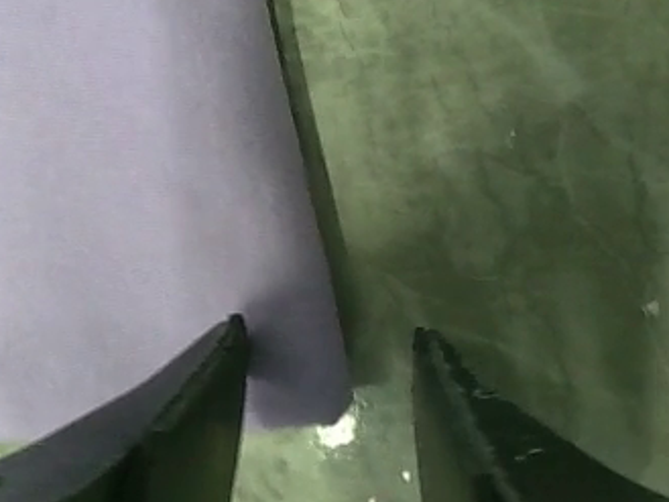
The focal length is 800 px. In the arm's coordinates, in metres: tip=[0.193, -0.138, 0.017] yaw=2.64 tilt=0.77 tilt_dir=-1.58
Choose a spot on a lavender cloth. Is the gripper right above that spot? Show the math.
Lavender cloth: pixel (9, 159)
Going straight down, the gripper lands at: (354, 329)
Gap right in the image ≈ -0.089 m
Gap up in the image ≈ 0.029 m
Image right, in the arm's axes = (cos(yaw), sin(yaw)) = (cos(2.64), sin(2.64)) = (-0.877, 0.481)
Image up, in the arm's axes = (-sin(yaw), cos(yaw)) = (-0.481, -0.877)
Move = gap right * image right + gap up * image up = -0.089 * (-0.877, 0.481) + 0.029 * (-0.481, -0.877) = (0.064, -0.068) m
New position = tip + move = (0.193, -0.138) + (0.064, -0.068) = (0.257, -0.206) m
Distance to move = sqrt(0.064^2 + (-0.068)^2) = 0.093 m
Lined up (within 0.02 m)? 0.093 >= 0.02, so no
